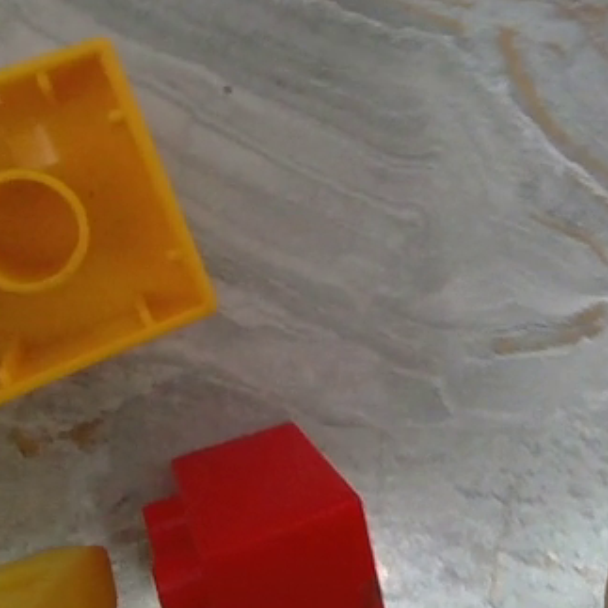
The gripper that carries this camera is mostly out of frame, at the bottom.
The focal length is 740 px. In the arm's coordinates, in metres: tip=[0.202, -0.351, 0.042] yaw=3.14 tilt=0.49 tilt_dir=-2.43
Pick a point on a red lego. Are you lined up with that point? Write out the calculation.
Red lego: at (272, 576)
Where the gripper would land: (356, 584)
Offset right in the picture ≈ -0.012 m
Offset up in the picture ≈ 0.007 m
Picture right, in the arm's axes = (cos(yaw), sin(yaw)) = (cos(3.14), sin(3.14)) = (-1.000, 0.002)
Picture up, in the arm's axes = (-sin(yaw), cos(yaw)) = (-0.002, -1.000)
Move = offset right * picture right + offset up * picture up = -0.012 * (-1.000, 0.002) + 0.007 * (-0.002, -1.000) = (0.012, -0.007) m
Target = tip + move = (0.202, -0.351) + (0.012, -0.007) = (0.214, -0.358) m
Distance to move = sqrt(0.012^2 + (-0.007)^2) = 0.014 m
Lined up (within 0.02 m)? 0.014 < 0.02, so yes
